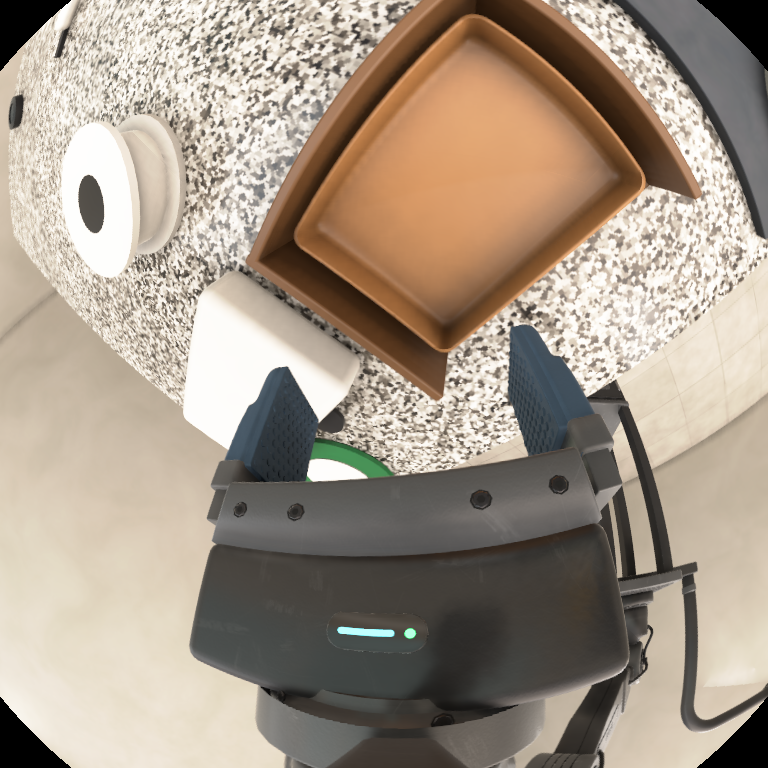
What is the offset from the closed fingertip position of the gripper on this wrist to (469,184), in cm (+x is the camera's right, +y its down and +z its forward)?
(4.3, -11.8, 1.5)

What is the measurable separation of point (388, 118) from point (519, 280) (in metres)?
0.127

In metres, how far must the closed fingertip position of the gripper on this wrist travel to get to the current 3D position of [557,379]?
0.067

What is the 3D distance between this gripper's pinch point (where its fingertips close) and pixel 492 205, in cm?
12.3

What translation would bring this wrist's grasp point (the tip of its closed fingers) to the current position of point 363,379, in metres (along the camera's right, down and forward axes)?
(-0.028, -0.002, 0.158)

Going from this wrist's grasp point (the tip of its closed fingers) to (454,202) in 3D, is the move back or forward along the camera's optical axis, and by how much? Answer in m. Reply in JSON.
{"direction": "forward", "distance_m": 0.026}

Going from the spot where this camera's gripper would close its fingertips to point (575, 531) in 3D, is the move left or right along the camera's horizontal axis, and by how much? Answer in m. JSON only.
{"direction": "right", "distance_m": 0.030}

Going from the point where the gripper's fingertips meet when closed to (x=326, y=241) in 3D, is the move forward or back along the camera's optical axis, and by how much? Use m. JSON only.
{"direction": "forward", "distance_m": 0.056}

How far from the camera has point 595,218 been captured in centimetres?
12.0

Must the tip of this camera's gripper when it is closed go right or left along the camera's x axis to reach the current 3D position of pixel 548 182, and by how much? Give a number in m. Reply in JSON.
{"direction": "right", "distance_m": 0.090}

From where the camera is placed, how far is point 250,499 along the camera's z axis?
71 millimetres

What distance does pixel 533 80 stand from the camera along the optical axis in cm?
8.8

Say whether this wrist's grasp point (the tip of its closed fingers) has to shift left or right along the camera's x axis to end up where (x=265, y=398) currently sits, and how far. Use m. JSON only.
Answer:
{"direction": "left", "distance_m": 0.055}

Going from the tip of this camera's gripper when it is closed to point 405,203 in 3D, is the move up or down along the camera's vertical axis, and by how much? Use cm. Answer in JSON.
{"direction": "up", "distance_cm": 11.2}

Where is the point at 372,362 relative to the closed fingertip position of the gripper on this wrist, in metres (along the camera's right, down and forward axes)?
(-0.019, -0.017, 0.141)

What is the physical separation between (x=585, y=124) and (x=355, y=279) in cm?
17.7

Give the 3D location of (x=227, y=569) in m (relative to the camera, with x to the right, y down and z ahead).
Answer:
(-0.038, 0.045, 0.056)

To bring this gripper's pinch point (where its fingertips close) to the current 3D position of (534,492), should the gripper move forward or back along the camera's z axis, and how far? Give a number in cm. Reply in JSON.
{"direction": "back", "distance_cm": 7.6}

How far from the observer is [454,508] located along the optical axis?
5.8cm

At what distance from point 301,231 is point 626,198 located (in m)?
0.194
